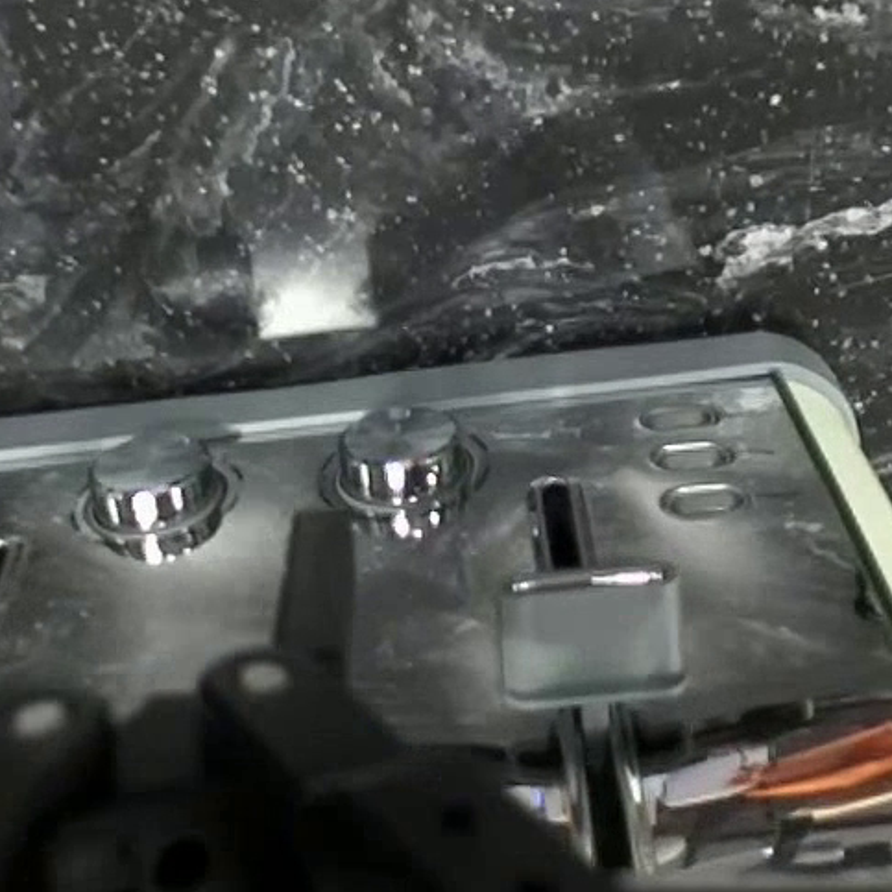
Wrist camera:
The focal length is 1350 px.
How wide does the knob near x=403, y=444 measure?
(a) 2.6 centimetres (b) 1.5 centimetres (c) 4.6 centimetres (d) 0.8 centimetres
a
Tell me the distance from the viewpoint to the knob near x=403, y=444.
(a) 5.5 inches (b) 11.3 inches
b
